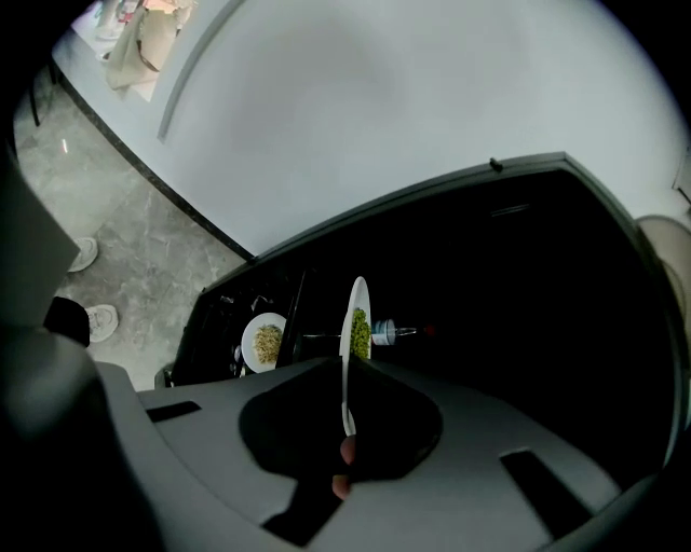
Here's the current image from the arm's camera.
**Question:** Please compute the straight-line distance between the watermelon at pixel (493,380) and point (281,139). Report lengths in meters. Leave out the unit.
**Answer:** No watermelon in this image

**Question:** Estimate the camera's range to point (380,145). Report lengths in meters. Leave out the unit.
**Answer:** 0.349

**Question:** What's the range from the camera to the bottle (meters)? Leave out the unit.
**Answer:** 0.360

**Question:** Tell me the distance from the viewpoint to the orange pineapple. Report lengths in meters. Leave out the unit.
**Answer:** Not in frame

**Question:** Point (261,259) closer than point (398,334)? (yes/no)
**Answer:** Yes

